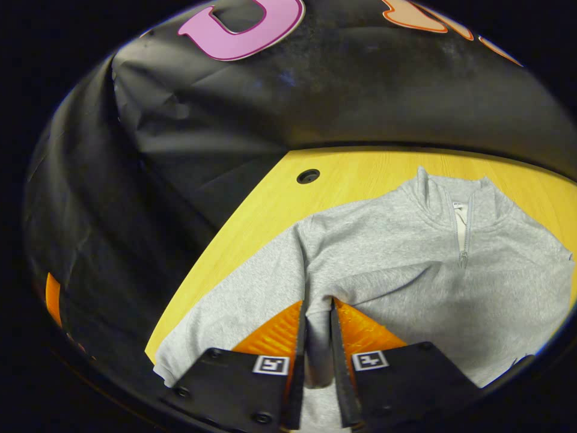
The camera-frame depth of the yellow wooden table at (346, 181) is 36 centimetres.
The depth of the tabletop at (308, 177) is 42 centimetres.
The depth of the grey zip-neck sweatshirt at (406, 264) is 18 centimetres.
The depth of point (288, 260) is 26 centimetres.
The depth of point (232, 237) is 38 centimetres.
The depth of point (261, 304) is 23 centimetres.
